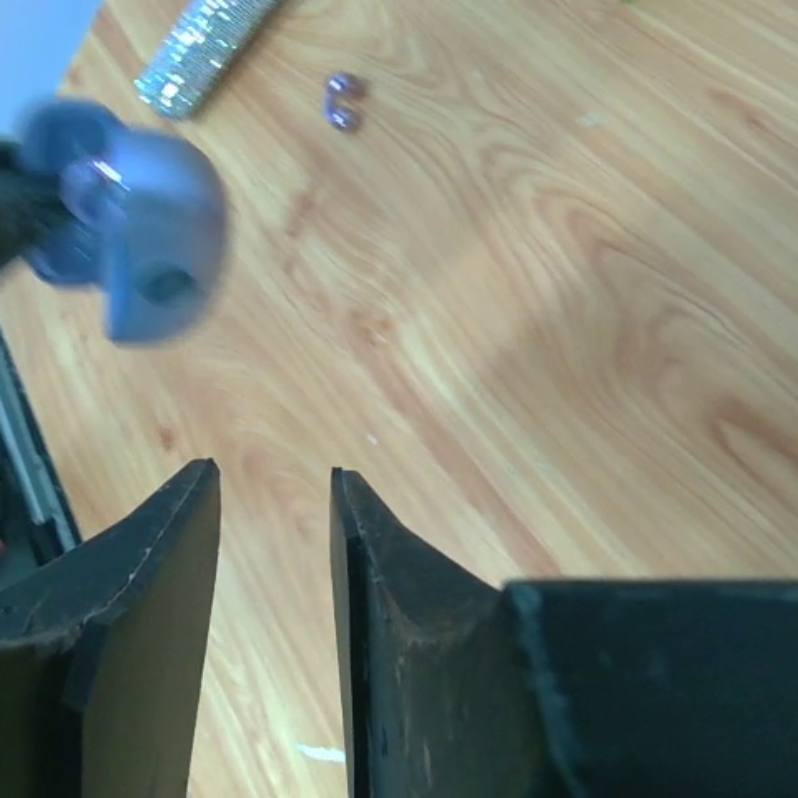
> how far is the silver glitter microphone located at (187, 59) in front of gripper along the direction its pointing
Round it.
14 in.
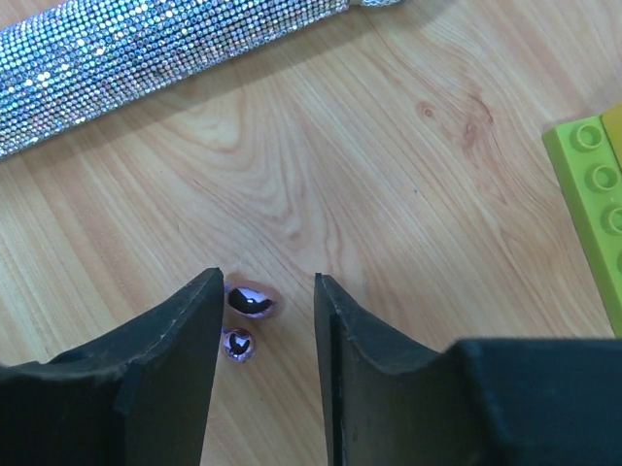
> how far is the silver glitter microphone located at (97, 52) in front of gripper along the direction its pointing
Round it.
2 in.
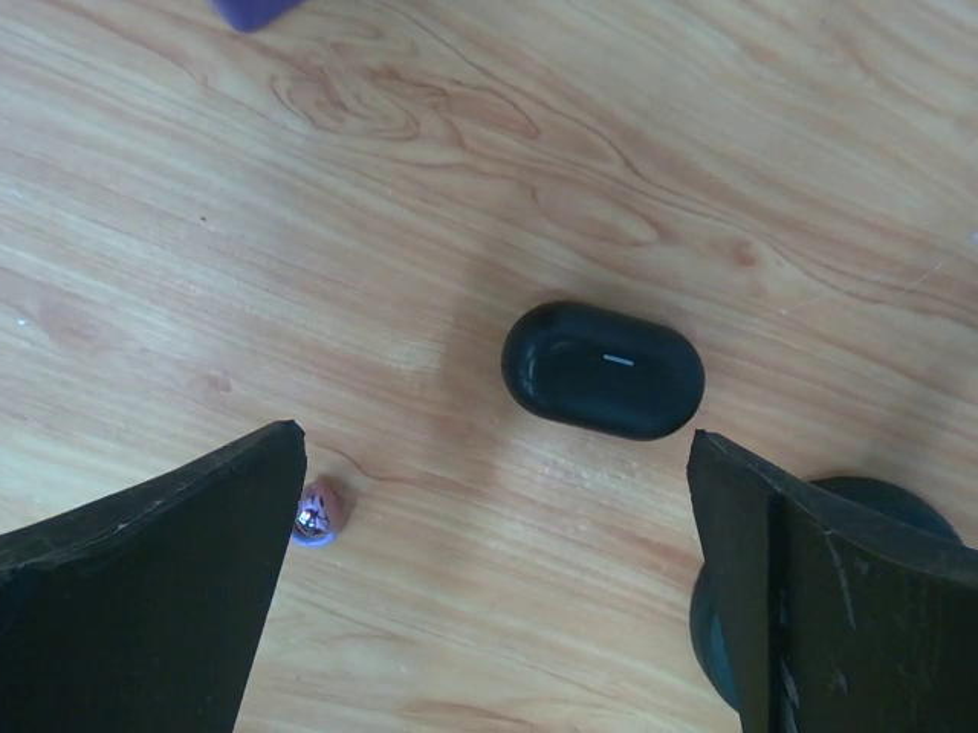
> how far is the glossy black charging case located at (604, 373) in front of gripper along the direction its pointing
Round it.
2 in.
